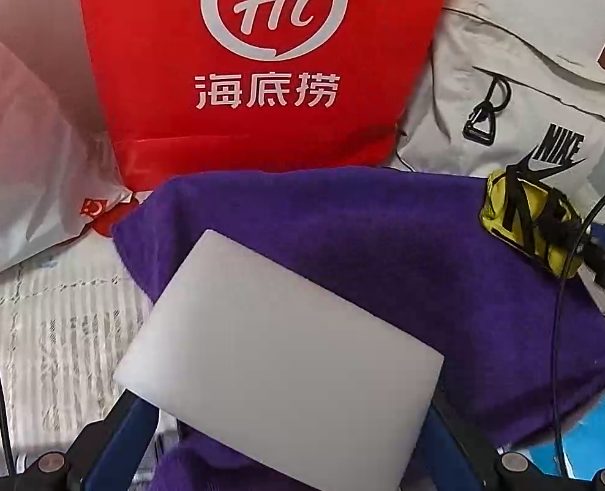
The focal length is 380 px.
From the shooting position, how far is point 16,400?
17.0cm

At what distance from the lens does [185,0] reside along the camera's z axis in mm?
172

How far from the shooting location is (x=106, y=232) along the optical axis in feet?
0.831

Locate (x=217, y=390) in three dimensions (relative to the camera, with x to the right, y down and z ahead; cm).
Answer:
(-2.1, 3.5, 8.5)

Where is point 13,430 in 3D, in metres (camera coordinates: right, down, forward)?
(-0.176, 0.108, 0.158)

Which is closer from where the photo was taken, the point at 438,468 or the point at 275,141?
the point at 438,468

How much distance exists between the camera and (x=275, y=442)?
0.271 feet

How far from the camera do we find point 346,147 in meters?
0.290

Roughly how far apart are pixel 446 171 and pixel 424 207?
5.0 cm

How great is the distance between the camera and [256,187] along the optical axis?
0.260 m

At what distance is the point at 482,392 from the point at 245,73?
0.262 m

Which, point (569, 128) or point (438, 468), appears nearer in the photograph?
point (438, 468)

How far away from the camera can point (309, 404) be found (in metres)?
0.088

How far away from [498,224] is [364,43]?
0.606 feet

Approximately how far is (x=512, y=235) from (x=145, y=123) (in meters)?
0.296

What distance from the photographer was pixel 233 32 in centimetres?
19.7

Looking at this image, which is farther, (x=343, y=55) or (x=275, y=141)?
(x=275, y=141)
